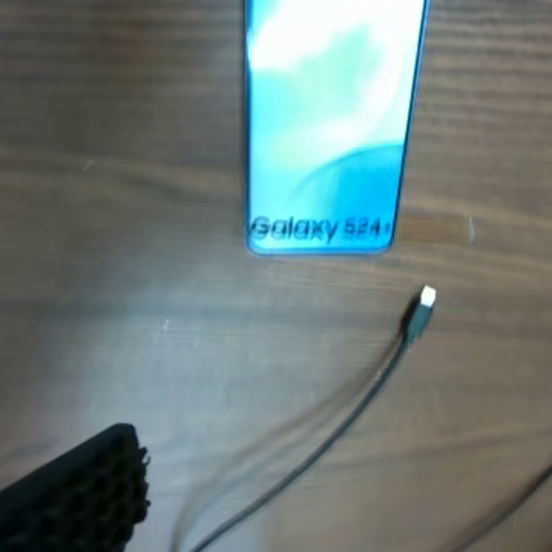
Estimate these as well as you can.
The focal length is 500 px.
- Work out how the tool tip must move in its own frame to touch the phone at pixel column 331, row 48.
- 4 mm to the left, then 66 mm up, then 159 mm forward
